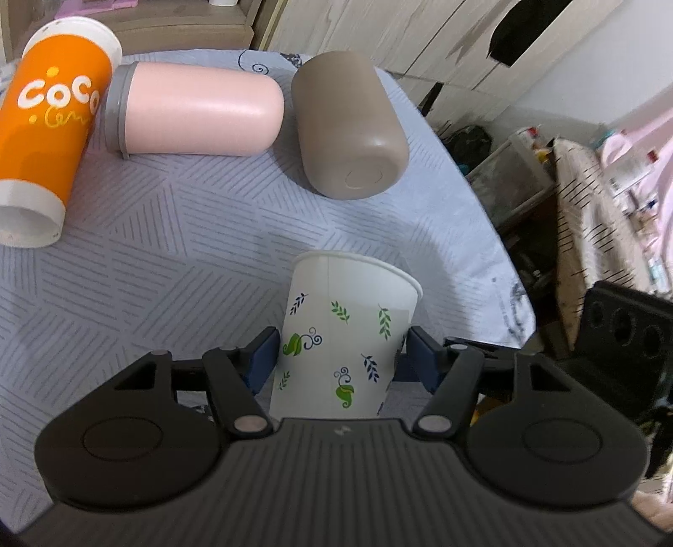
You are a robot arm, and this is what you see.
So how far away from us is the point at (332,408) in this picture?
11.8 centimeters
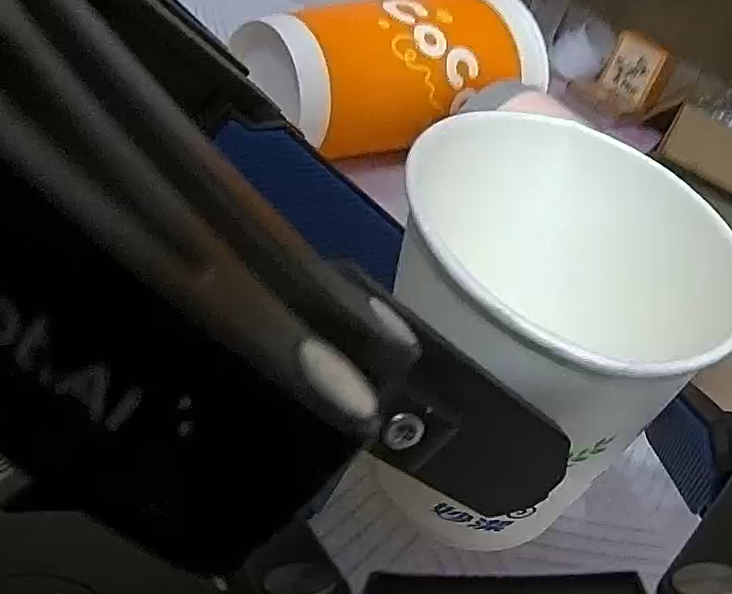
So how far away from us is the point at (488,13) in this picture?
29.7 centimeters
